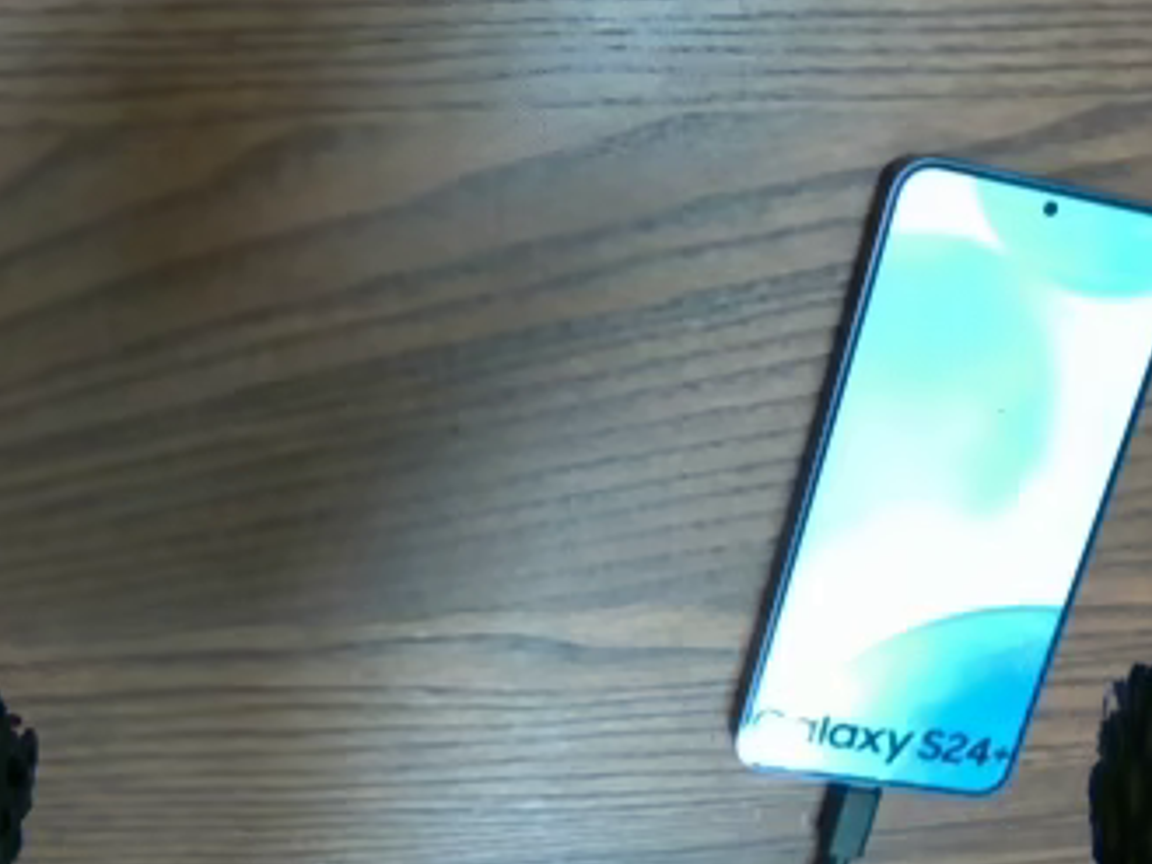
**How big is the phone @ [1017, 288] along its longest side? [cm]**
15.8 centimetres

